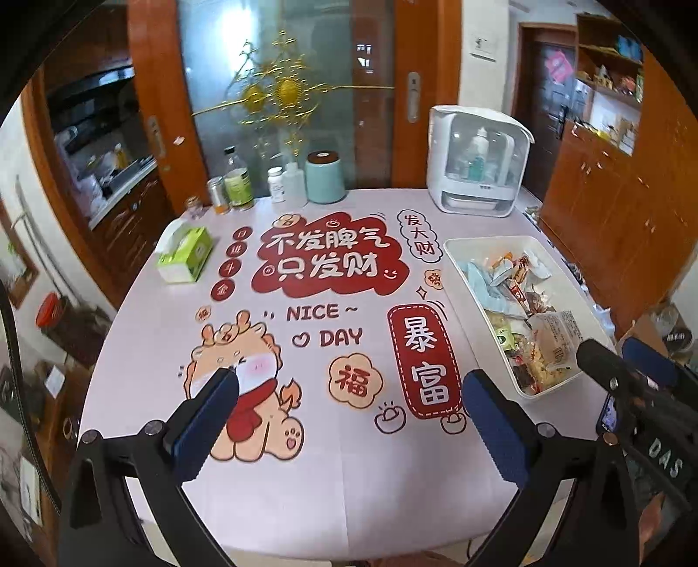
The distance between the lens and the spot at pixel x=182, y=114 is 55.2 centimetres.
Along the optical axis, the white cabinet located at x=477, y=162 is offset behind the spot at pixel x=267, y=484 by 31.1 centimetres.
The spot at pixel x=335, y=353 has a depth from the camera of 41.9 centimetres.
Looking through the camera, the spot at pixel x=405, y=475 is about 28.6 centimetres away.
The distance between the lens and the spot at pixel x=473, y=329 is 39.1 centimetres.
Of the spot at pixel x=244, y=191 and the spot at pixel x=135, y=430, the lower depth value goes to the spot at pixel x=135, y=430.
